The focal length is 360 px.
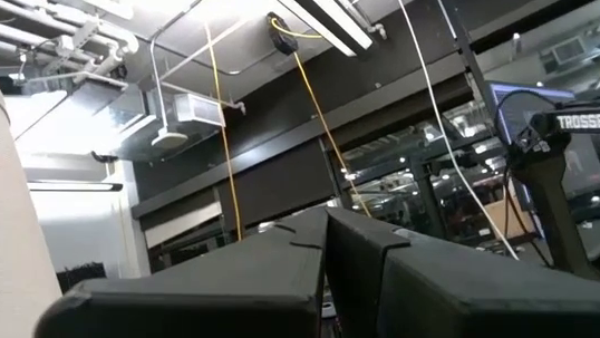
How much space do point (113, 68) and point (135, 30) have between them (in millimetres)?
266

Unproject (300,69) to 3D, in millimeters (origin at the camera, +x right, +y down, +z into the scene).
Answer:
(2, -800, 2890)

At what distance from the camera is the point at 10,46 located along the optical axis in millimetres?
1766

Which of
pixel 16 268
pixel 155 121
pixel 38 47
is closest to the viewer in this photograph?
pixel 16 268

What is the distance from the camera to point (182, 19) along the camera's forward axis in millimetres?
2167

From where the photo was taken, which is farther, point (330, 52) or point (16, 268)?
point (330, 52)

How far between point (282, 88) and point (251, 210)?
1037 mm

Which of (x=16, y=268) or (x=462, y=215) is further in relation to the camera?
(x=462, y=215)

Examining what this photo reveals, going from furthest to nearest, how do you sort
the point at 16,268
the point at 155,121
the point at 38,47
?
the point at 155,121, the point at 38,47, the point at 16,268

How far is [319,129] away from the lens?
9.019ft

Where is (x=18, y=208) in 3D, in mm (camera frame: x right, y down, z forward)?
(-132, 18, 165)

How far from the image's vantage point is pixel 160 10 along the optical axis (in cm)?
204.8

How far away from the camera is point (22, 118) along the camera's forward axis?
228.1cm

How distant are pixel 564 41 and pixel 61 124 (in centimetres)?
351.9

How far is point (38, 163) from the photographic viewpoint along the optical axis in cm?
279.8

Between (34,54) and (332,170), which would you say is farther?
(332,170)

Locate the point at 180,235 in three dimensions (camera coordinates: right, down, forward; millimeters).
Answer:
(-1103, 613, 3298)

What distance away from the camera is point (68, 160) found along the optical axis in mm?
2992

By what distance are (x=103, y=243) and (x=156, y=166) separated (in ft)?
2.745

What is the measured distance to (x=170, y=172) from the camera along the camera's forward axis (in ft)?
11.170

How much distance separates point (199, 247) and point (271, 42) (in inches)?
72.72

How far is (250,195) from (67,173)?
155.0cm

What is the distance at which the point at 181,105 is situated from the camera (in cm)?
252.5
